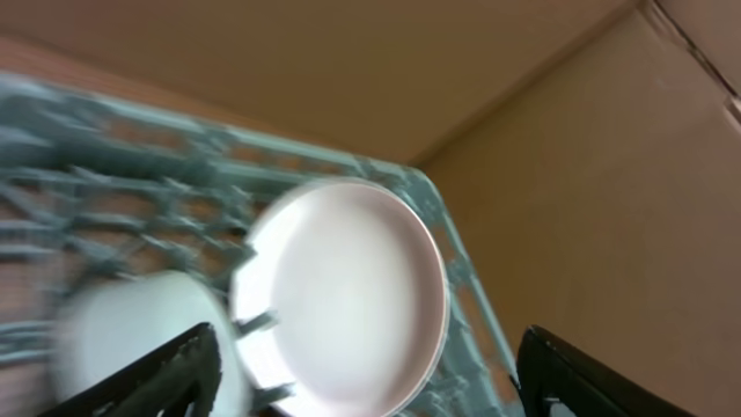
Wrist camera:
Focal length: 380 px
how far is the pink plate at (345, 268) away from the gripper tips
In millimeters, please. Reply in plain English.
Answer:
roughly 212 millimeters
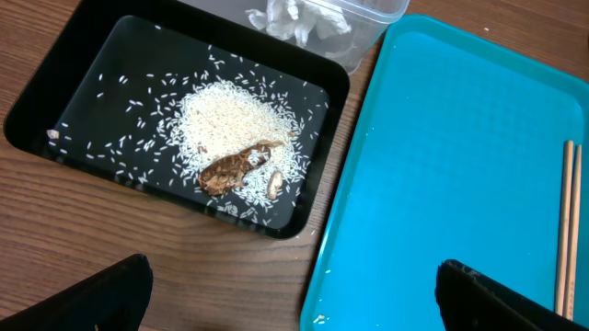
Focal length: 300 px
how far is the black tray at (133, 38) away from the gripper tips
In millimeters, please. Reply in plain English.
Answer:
roughly 328 millimeters
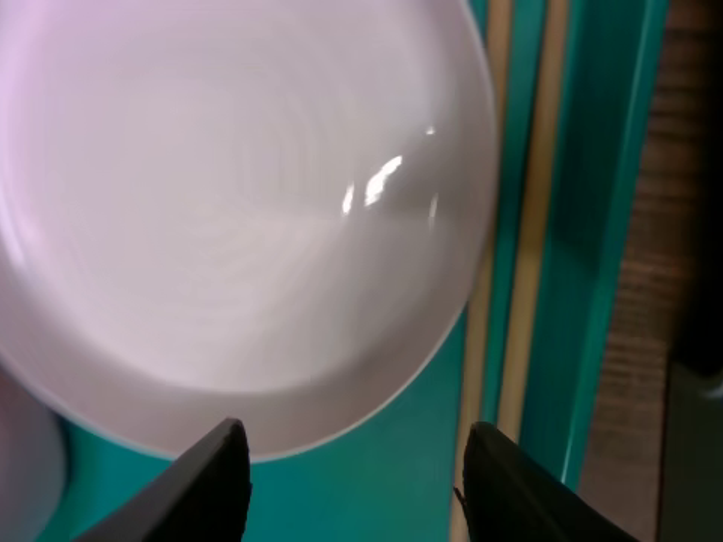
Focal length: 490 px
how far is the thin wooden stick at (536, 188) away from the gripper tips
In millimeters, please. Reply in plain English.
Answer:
roughly 87 millimeters
